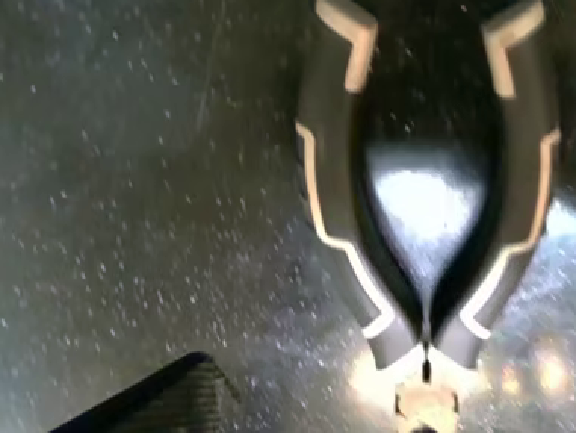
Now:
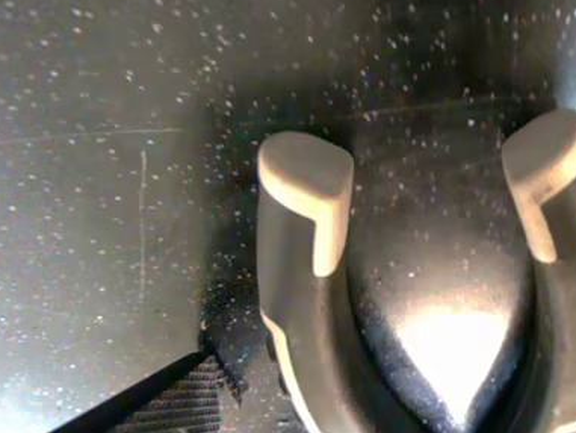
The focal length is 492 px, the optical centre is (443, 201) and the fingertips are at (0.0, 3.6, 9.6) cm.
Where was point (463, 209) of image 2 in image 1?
[451, 79]
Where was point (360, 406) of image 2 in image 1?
[356, 223]
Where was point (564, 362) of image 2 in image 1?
[514, 185]
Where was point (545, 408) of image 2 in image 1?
[497, 229]
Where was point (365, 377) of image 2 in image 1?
[361, 205]
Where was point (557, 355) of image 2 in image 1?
[509, 181]
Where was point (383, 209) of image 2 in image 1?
[392, 71]
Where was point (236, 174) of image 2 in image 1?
[289, 30]
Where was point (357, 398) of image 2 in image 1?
[355, 215]
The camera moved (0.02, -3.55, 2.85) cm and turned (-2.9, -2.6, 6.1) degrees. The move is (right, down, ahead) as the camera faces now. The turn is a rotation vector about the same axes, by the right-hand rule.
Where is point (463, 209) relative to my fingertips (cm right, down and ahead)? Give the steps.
Same point in image 1: (451, 79)
Lens distortion: small
Corrected for the turn = (451, 79) rotated by (2.9, 2.6, -6.1) degrees = (459, 51)
Shift in y = 51 - 209 = -158 px
Pixels from centre = 51 - 201 = -150 px
Depth = (focal length × move down - pixels from centre × move ahead) / shift = (492 × (-3.55) - (-150) × 2.85) / (-158) = (-1746.6 - (-427.5)) / (-158) = -1319.1 / (-158) = 8.3 cm
Right of the camera = (x - centre x) × depth / focal length = (463 - 443) × 8.3 / 492 = 0.3 cm
Down from the camera = (y - centre y) × depth / focal length = (209 - 201) × 8.3 / 492 = 0.1 cm
Offset = (right, down, depth) - fingertips = (0.3, 0.1, 8.3) - (0.0, 3.6, 9.6) = (0.3, -3.5, -1.3) cm
Would the fingertips close on that exact spot? no
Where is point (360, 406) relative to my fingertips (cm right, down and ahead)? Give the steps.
Same point in image 1: (356, 223)
Lens distortion: small
Corrected for the turn = (356, 223) rotated by (2.9, 2.6, -6.1) degrees = (380, 206)
Shift in y = 206 - 406 = -200 px
Pixels from centre = 206 - 201 = 5 px
Depth = (focal length × move down - pixels from centre × move ahead) / shift = (492 × (-3.55) - 5 × 2.85) / (-200) = (-1746.6 - 14.25) / (-200) = -1760.85 / (-200) = 8.8 cm
Right of the camera = (x - centre x) × depth / focal length = (360 - 443) × 8.8 / 492 = -1.5 cm
Down from the camera = (y - centre y) × depth / focal length = (406 - 201) × 8.8 / 492 = 3.7 cm
Offset = (right, down, depth) - fingertips = (-1.5, 3.7, 8.8) - (0.0, 3.6, 9.6) = (-1.5, 0.1, -0.8) cm
Would the fingertips close on that exact spot? yes
